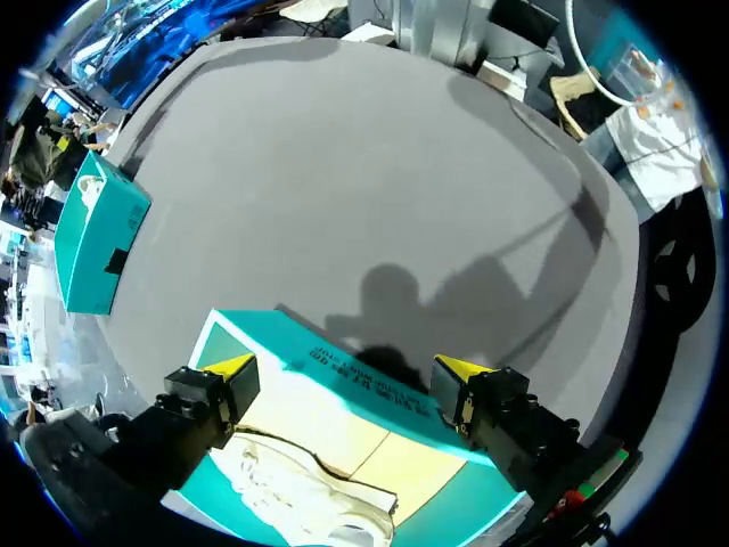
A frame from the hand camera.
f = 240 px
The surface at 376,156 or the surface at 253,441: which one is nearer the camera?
The surface at 253,441.
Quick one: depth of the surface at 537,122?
33.0 centimeters.
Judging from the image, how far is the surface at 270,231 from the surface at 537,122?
57.5 centimeters.
